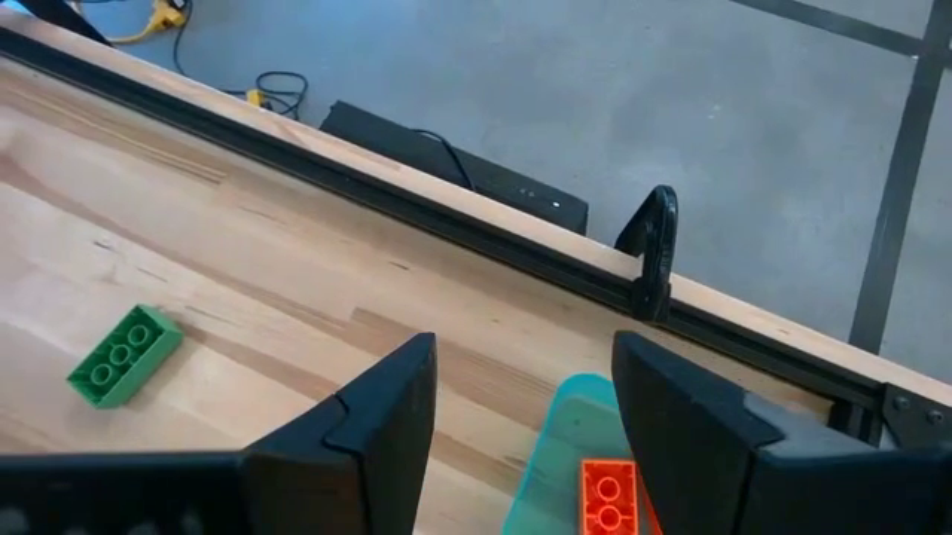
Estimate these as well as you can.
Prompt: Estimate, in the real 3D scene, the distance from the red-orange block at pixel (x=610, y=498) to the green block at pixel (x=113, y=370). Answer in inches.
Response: 13.2 inches.

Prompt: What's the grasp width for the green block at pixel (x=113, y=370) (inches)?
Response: 1.5 inches.

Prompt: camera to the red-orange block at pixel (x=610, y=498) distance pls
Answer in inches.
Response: 11.7 inches.

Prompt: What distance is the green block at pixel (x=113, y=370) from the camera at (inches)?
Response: 12.6 inches.

